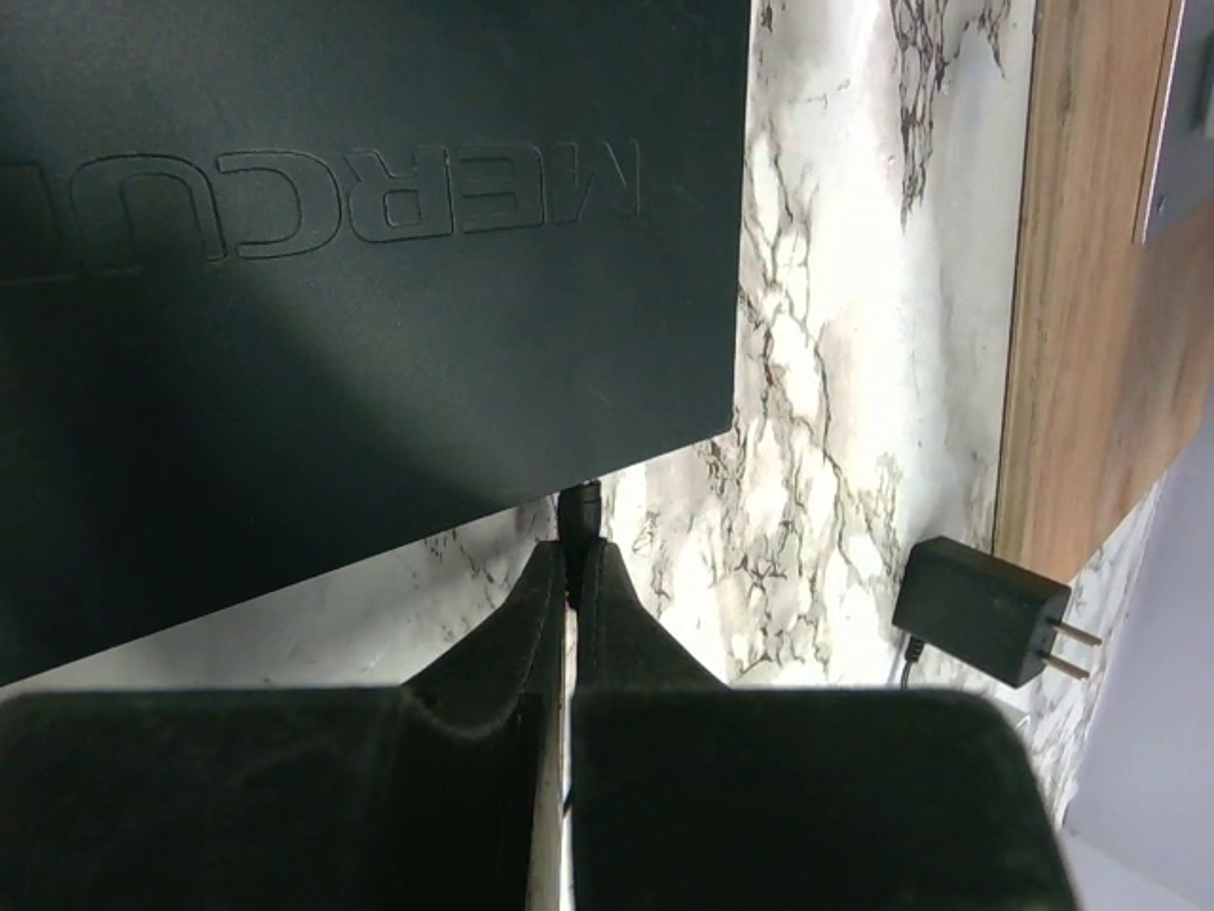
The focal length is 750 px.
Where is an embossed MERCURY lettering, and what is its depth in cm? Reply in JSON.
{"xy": [124, 213], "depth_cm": 7.6}
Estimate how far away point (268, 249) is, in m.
0.09
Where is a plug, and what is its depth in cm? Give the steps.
Pixel: (989, 612)
Opposite edges: (977, 668), (1017, 568)
Apparent size = √((1017 − 977)² + (668 − 568)²) = 108 px
Actual size ≈ 3.8 cm
Depth = focal length × actual size ÷ apparent size = 750 × 3.8 ÷ 108 = 26.4 cm
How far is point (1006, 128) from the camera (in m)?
0.23
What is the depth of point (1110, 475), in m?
0.36
